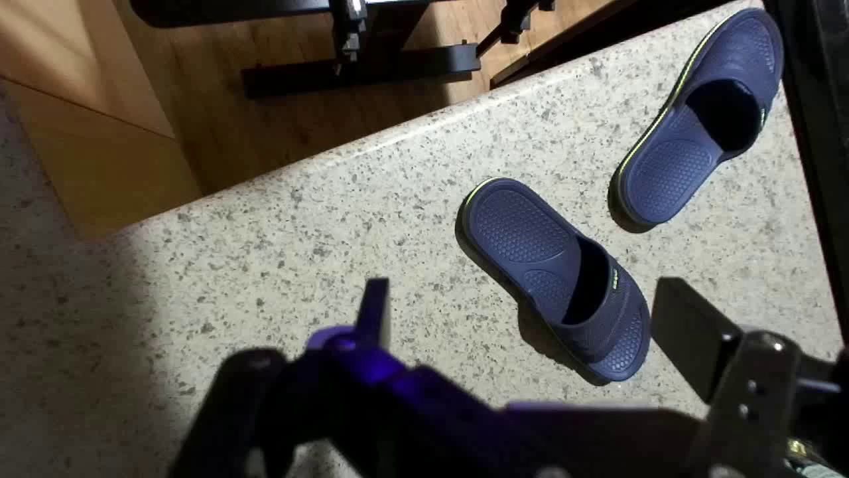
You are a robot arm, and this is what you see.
the slipper at pixel x=579, y=287 breadth - 92 millimeters.
depth to the slipper at pixel x=579, y=287 - 518 millimeters.
